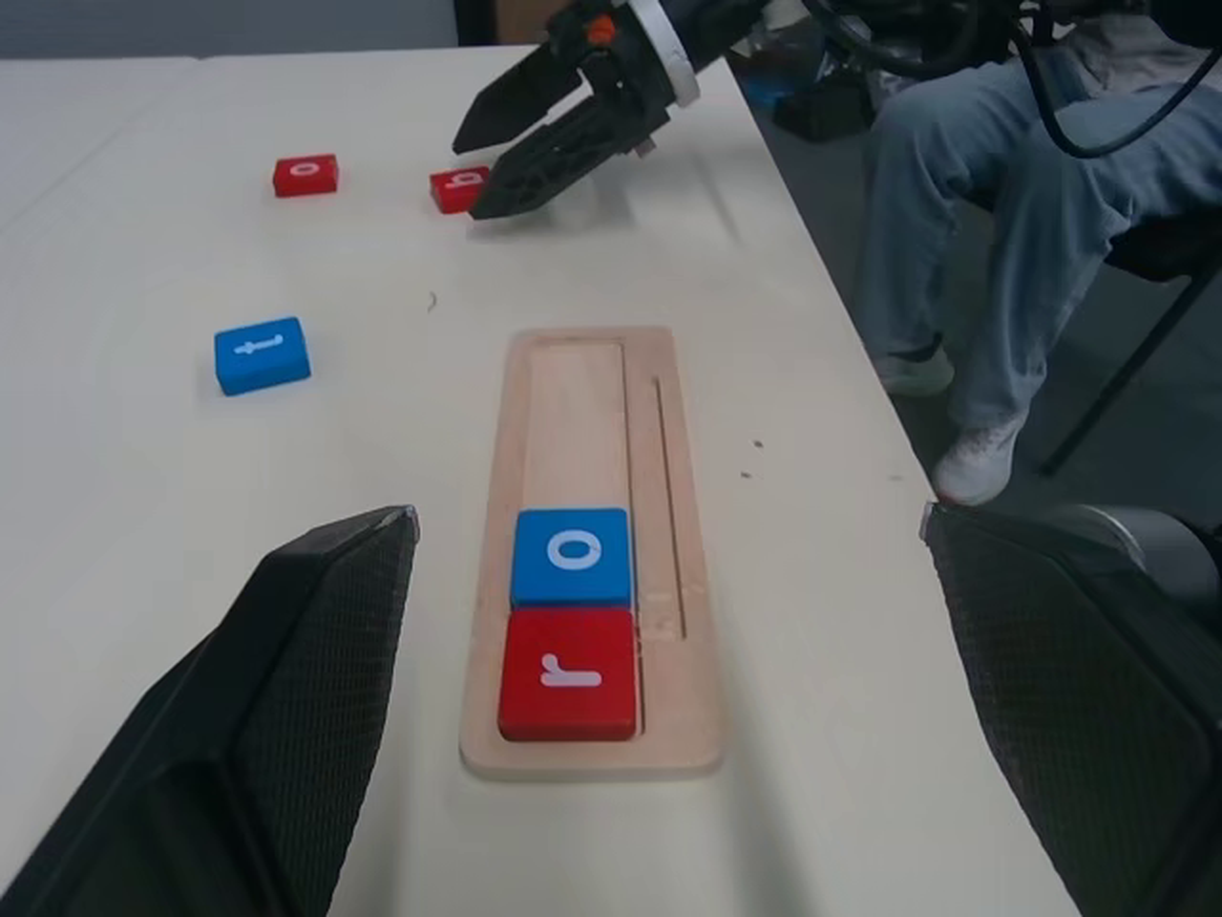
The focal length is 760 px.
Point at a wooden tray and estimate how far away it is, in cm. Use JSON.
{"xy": [592, 434], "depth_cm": 24.7}
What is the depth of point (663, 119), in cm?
33.5
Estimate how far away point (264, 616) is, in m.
0.070
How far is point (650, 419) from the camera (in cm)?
25.1
